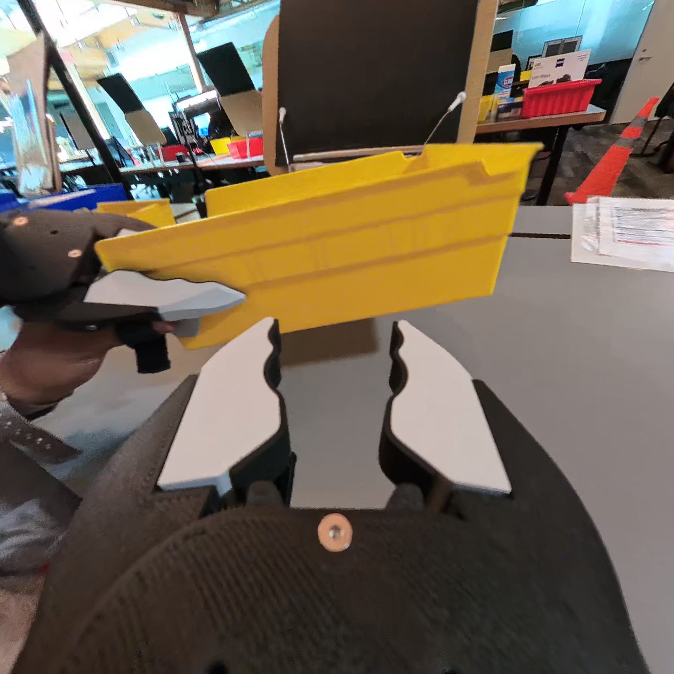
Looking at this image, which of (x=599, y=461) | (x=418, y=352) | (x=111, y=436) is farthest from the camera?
(x=111, y=436)

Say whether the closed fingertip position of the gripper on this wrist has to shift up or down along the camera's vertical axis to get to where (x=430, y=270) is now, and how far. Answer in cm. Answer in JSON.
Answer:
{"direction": "up", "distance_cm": 4.2}

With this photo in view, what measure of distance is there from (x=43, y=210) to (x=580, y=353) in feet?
1.476

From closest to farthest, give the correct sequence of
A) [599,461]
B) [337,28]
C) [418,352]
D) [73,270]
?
[418,352]
[73,270]
[599,461]
[337,28]

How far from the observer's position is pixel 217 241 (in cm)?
18.6

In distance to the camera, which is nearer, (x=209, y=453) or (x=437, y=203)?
(x=209, y=453)

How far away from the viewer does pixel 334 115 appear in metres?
0.426

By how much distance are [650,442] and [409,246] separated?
0.725 feet

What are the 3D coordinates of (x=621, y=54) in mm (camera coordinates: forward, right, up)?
(4796, 4820, 4796)

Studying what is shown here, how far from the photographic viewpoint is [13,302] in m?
0.163

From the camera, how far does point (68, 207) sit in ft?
2.452

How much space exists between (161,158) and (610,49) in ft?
24.211

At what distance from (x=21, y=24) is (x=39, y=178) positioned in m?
6.135

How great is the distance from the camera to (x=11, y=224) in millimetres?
179

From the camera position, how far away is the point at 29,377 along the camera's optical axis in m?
0.197

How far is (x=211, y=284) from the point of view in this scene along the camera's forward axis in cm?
19.8

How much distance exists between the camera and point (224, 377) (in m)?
0.091

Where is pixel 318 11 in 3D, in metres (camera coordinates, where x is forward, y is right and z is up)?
(0.409, -0.027, 0.472)

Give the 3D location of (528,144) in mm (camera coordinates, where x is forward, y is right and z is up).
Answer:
(167, 113, 113)

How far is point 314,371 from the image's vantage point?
0.296m

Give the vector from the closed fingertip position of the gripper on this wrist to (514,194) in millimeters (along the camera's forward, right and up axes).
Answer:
(33, 113, 83)

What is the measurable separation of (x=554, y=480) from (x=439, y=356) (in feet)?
0.159

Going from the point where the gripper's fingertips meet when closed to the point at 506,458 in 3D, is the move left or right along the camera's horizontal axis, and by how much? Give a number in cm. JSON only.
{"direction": "right", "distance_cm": 4.1}

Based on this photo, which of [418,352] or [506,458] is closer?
[506,458]

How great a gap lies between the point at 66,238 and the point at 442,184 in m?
0.242

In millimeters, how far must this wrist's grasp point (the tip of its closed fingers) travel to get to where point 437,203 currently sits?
107

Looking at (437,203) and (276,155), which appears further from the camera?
(276,155)
